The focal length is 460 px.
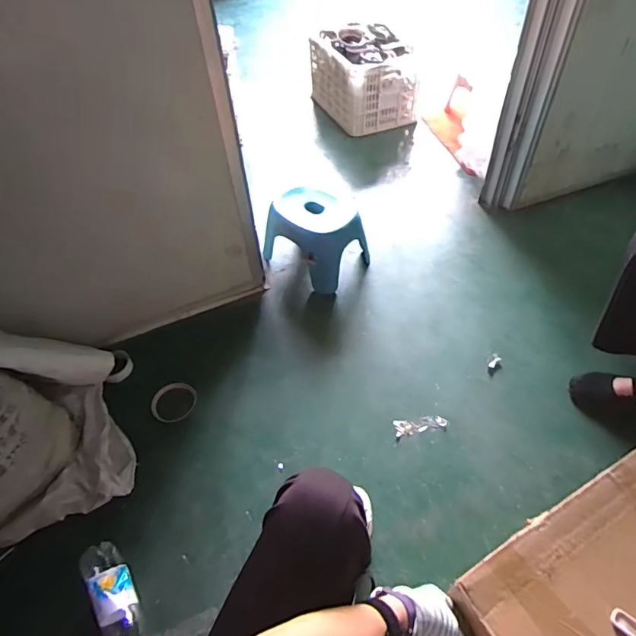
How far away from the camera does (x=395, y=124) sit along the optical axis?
5.934 ft

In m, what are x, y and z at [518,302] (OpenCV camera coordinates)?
(0.559, -0.043, 1.286)

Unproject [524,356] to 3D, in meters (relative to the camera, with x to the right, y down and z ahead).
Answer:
(0.526, 0.098, 1.176)

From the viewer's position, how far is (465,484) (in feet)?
3.311

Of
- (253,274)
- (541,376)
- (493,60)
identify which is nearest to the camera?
(541,376)

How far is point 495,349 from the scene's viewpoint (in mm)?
1198

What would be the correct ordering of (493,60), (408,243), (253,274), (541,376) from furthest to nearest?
(493,60), (408,243), (253,274), (541,376)

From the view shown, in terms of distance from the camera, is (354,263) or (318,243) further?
(354,263)

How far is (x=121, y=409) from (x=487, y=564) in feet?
2.819

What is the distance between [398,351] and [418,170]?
828 mm

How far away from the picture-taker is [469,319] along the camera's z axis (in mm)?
1261

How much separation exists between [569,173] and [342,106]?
86.9cm

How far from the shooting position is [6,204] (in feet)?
3.004

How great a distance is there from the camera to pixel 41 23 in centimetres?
69.6

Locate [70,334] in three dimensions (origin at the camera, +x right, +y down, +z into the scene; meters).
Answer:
(-0.645, 0.043, 1.202)

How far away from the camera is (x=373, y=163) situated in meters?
1.815

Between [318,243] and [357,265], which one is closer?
[318,243]

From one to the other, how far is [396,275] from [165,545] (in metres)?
0.913

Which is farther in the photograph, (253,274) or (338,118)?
(338,118)

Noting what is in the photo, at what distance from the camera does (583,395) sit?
1077mm

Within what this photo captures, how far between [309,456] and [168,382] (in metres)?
0.396

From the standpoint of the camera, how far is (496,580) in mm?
595

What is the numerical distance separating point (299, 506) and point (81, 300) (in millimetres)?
894
